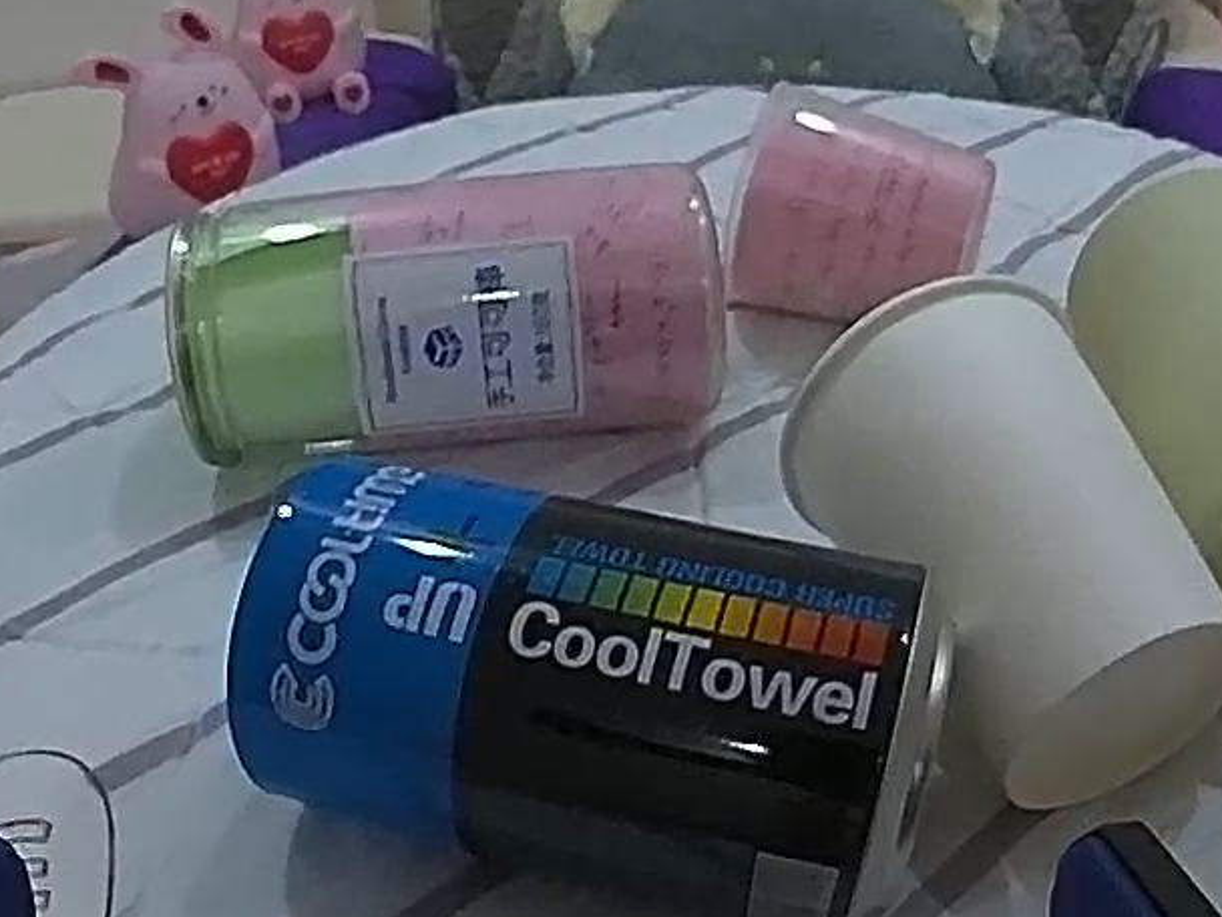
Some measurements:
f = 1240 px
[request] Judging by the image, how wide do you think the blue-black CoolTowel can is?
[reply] 2.3 inches
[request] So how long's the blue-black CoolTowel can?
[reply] 4.4 inches
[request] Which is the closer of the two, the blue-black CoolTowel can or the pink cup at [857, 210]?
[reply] the blue-black CoolTowel can
